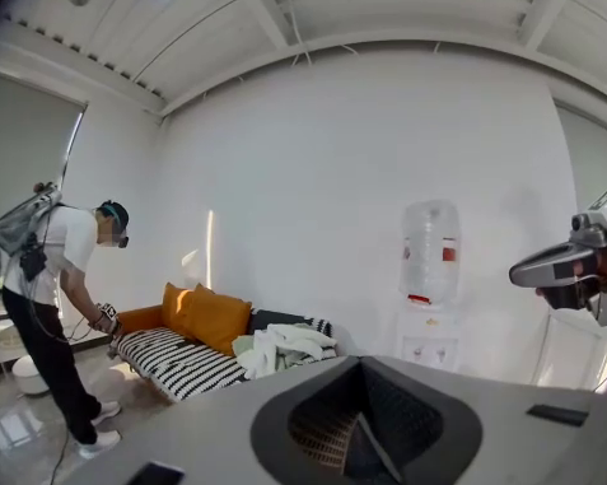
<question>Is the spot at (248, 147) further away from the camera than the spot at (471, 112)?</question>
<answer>Yes.</answer>
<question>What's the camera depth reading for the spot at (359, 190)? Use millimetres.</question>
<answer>1091 mm.</answer>
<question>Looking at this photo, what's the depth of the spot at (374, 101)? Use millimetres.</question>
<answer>1094 mm.</answer>
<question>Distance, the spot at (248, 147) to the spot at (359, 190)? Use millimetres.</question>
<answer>994 mm.</answer>
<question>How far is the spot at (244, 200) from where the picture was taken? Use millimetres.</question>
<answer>1464 mm.</answer>
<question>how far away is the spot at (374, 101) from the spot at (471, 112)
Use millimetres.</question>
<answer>642 mm.</answer>
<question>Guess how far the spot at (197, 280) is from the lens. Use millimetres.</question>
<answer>1651 mm.</answer>
